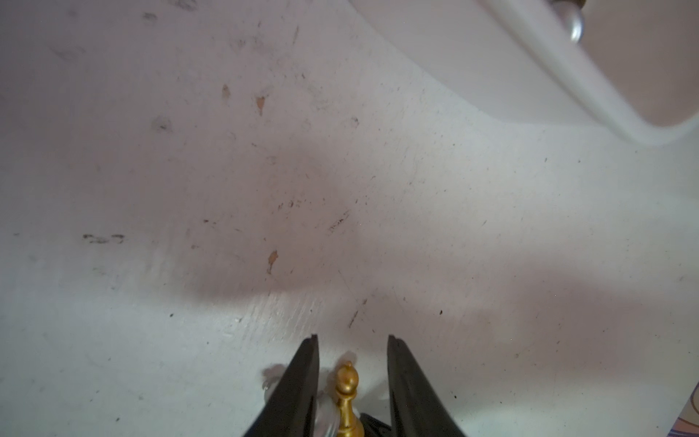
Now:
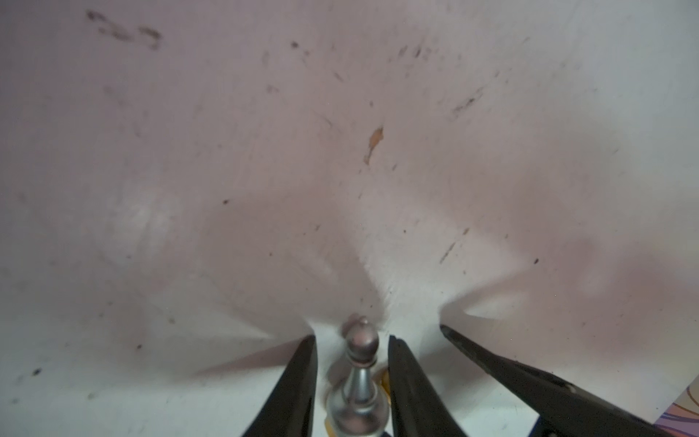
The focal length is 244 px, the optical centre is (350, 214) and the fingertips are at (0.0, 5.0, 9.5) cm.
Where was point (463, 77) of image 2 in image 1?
[330, 209]
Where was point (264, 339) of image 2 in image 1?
[211, 403]
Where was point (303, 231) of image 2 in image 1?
[229, 323]
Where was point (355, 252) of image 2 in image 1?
[273, 331]
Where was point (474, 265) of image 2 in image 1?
[381, 324]
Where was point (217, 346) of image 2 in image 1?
[175, 412]
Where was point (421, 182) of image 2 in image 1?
[316, 276]
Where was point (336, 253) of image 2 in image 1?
[258, 334]
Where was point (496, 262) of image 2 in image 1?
[401, 318]
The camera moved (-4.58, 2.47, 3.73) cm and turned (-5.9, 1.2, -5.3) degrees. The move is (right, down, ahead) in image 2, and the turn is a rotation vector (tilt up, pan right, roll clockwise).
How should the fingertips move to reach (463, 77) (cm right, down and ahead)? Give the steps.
Same point in image 1: (330, 209)
Lens distortion: small
Without the rotation = (330, 209) rotated by (5.9, -1.2, 5.3) degrees = (326, 182)
Shift in x = 326 - 463 = -137 px
Pixels from centre = 326 - 350 = -24 px
Depth = (focal length × move right - pixels from centre × move ahead) / shift = (244 × (-4.58) - (-24) × 3.73) / (-137) = (-1117.52 - (-89.52)) / (-137) = -1028 / (-137) = 7.5 cm
Right of the camera ≈ 3.5 cm
Down from the camera ≈ -4.0 cm
From the fingertips = (right, down, depth) - fingertips = (3.5, -4.0, 7.5) - (0.0, 5.0, 9.5) = (3.5, -9.0, -2.0) cm
Between the fingers? no
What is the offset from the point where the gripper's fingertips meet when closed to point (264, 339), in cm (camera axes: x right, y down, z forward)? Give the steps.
Same point in image 1: (211, 403)
Lens distortion: small
Without the rotation = (211, 403) rotated by (5.9, -1.2, 5.3) degrees = (199, 355)
Shift in x = 199 - 264 = -65 px
Pixels from centre = 199 - 350 = -151 px
Depth = (focal length × move right - pixels from centre × move ahead) / shift = (244 × (-4.58) - (-151) × 3.73) / (-65) = (-1117.52 - (-563.23)) / (-65) = -554.29 / (-65) = 8.5 cm
Right of the camera ≈ -3.0 cm
Down from the camera ≈ 4.1 cm
From the fingertips = (right, down, depth) - fingertips = (-3.0, 4.1, 8.5) - (0.0, 5.0, 9.5) = (-3.0, -0.9, -1.0) cm
Between the fingers? maybe
